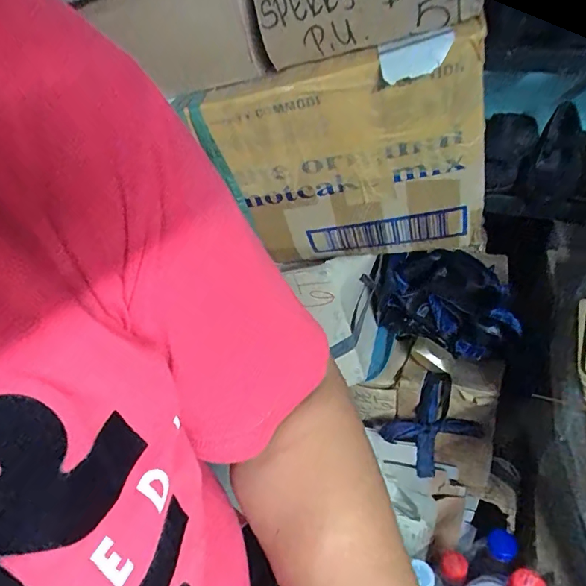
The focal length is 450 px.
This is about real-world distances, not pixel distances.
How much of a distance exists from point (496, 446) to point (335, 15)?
519 mm

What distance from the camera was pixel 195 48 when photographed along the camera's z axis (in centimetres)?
42.4

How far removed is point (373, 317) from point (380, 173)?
0.745 ft

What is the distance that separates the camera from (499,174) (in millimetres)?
718

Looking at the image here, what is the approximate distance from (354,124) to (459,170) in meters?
0.104

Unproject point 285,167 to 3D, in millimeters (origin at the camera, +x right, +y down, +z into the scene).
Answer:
(-7, -117, 417)

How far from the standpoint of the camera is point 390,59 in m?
0.394

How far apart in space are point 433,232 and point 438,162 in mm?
81

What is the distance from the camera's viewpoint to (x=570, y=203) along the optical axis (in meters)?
0.717

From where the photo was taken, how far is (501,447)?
56.8 cm

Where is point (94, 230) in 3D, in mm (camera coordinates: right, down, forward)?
(-67, -21, 152)

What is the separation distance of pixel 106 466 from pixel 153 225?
8.4 centimetres

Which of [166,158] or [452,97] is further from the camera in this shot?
[452,97]

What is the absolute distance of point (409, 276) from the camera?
543 mm

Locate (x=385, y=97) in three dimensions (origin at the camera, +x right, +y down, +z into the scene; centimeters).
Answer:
(7.4, -15.7, 36.1)

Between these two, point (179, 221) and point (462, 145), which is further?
point (462, 145)

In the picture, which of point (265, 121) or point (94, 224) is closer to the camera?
point (94, 224)

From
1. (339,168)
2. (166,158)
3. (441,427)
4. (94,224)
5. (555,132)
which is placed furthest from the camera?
(555,132)

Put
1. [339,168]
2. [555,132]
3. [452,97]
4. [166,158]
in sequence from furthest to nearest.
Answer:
[555,132] > [339,168] > [452,97] > [166,158]

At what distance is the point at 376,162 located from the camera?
40.6cm

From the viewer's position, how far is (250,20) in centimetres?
37.7

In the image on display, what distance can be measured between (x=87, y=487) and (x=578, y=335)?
18.46 inches

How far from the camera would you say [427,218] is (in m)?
0.437
